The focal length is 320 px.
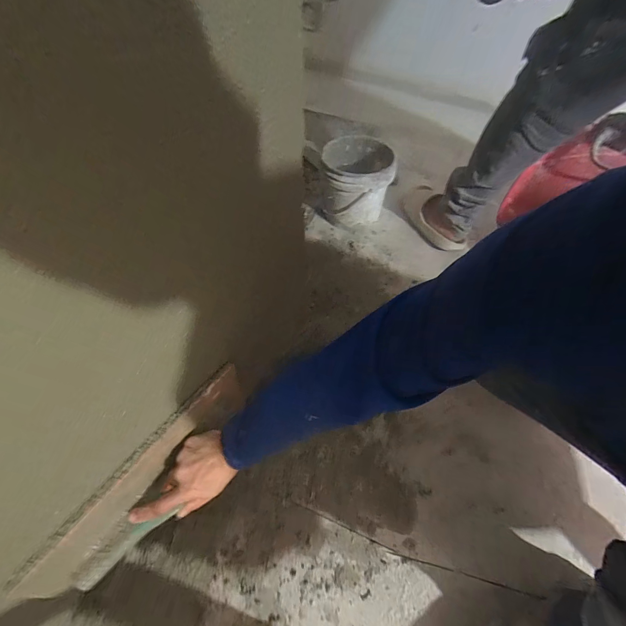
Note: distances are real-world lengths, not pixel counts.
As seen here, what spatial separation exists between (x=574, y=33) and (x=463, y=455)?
712mm

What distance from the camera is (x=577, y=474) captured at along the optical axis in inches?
22.39

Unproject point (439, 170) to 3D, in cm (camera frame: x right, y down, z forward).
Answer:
(42.7, -48.0, 106.3)

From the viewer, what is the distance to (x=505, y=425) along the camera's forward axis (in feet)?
1.999

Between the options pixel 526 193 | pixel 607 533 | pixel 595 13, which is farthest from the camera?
pixel 526 193

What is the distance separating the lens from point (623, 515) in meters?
0.523

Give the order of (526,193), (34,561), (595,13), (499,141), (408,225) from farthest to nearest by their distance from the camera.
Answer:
(408,225)
(526,193)
(499,141)
(595,13)
(34,561)

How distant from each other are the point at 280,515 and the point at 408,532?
0.697ft

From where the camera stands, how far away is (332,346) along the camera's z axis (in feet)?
1.101

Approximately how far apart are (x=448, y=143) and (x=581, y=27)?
628 mm

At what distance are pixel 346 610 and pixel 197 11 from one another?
0.703 metres

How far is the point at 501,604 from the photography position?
1.526ft

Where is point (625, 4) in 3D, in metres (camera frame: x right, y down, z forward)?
(0.437, -0.431, 0.441)

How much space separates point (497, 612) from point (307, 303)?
0.624 meters

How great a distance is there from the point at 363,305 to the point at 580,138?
558mm

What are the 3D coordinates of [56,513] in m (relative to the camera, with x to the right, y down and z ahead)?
(-0.287, 0.224, 0.353)

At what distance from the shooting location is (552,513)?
53.7 cm

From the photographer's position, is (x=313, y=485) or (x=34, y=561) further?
(x=313, y=485)

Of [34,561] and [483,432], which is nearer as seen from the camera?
[34,561]

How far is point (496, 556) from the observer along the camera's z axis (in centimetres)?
50.4

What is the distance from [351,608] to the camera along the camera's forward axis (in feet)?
1.518

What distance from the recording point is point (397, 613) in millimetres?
462
